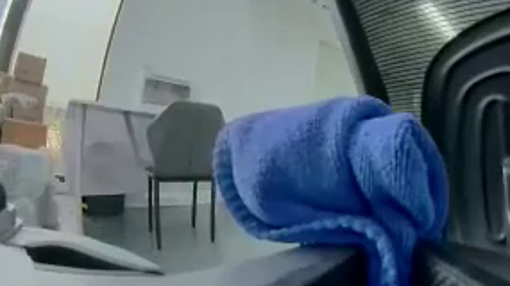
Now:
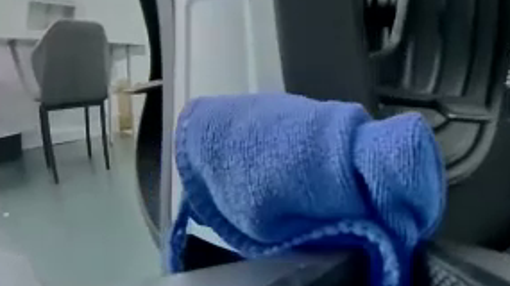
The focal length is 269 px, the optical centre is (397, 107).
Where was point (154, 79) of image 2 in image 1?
hidden
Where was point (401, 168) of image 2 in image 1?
moved
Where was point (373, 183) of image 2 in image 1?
moved
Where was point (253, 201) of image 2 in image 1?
moved
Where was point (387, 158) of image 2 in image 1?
moved
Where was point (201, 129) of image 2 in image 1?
moved
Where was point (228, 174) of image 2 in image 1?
moved
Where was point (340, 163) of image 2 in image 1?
moved
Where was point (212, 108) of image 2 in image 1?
moved
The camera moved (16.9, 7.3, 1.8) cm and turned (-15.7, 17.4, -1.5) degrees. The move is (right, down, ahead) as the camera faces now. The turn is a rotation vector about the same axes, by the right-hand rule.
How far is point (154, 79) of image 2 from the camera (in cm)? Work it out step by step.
In image 1: hidden, so can't triangulate
Depth by eye ≈ 22.5 cm
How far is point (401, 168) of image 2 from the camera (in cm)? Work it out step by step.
In image 1: it moved, so can't triangulate
Depth by eye ≈ 8.4 cm
